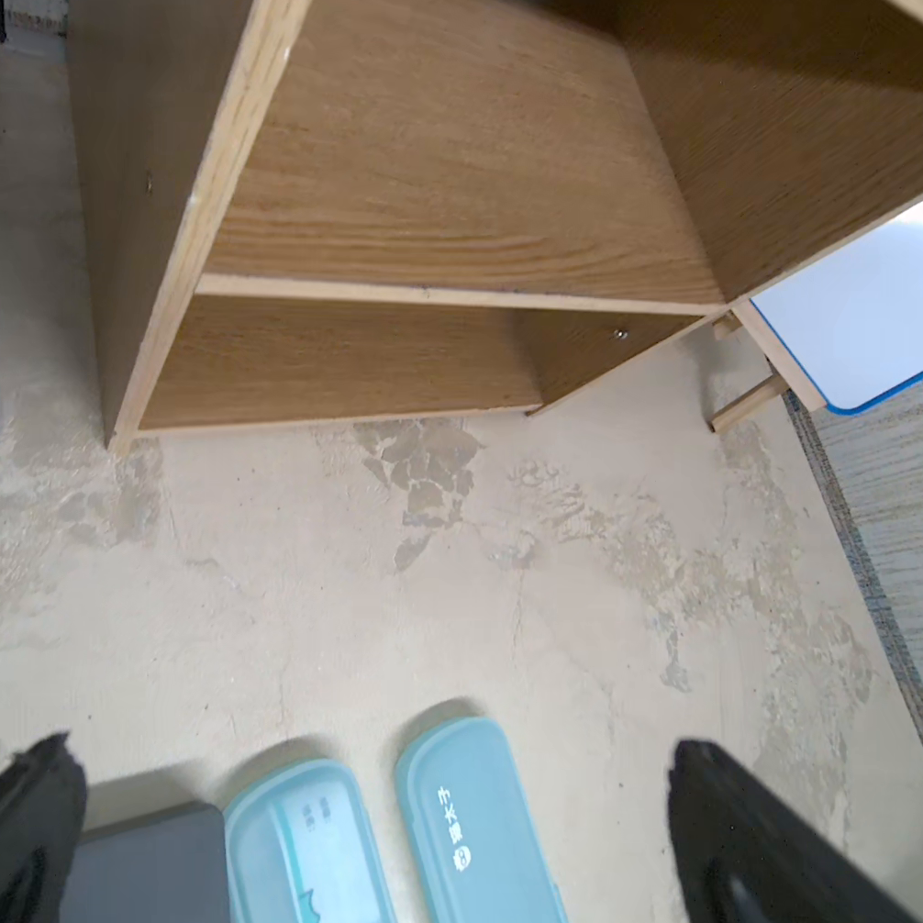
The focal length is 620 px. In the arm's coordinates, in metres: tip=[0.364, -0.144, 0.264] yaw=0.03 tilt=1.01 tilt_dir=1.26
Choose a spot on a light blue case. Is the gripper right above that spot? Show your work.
Light blue case: at (461, 798)
Where the gripper would land: (137, 757)
Error right in the picture ≈ 0.171 m
Error up in the picture ≈ -0.021 m
Picture right, in the arm's axes = (cos(yaw), sin(yaw)) = (cos(0.03), sin(0.03)) = (1.000, 0.030)
Picture up, in the arm's axes = (-sin(yaw), cos(yaw)) = (-0.030, 1.000)
Move = error right · picture right + error up · picture up = 0.171 · (1.000, 0.030) + (-0.021) · (-0.030, 1.000) = (0.172, -0.016) m
Goal = tip + move = (0.364, -0.144) + (0.172, -0.016) = (0.536, -0.160) m
Length of the move = √(0.172² + (-0.016)²) = 0.173 m
Lined up (within 0.02 m)? 0.173 ≥ 0.02, so no
